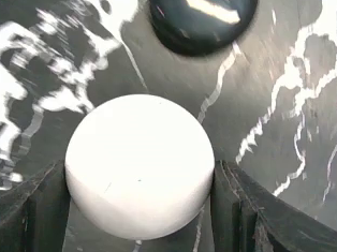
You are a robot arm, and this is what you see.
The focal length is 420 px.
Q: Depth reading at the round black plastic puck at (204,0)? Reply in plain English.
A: I'd estimate 17.9cm.
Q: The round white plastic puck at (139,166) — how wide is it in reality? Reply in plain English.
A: Something like 4.8cm.
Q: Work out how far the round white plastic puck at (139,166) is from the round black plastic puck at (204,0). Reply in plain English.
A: They're about 8.6cm apart.
